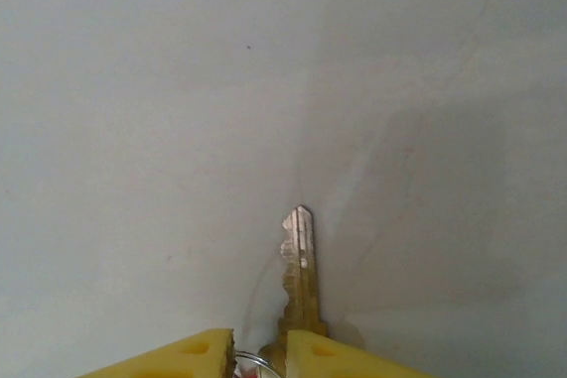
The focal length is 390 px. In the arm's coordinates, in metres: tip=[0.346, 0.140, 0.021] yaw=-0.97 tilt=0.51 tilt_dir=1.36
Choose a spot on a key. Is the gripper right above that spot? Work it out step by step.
Key: pixel (299, 268)
Where the gripper would land: (272, 334)
Gap right in the image ≈ 0.007 m
Gap up in the image ≈ 0.018 m
Image right, in the arm's axes = (cos(yaw), sin(yaw)) = (cos(-0.97), sin(-0.97)) = (0.565, -0.825)
Image up, in the arm's axes = (-sin(yaw), cos(yaw)) = (0.825, 0.565)
Move = gap right × image right + gap up × image up = 0.007 × (0.565, -0.825) + 0.018 × (0.825, 0.565) = (0.019, 0.004) m
Goal = tip + move = (0.346, 0.140) + (0.019, 0.004) = (0.365, 0.144) m
Distance to move = √(0.019² + 0.004²) = 0.019 m
Lined up (within 0.02 m)? 0.019 < 0.02, so yes
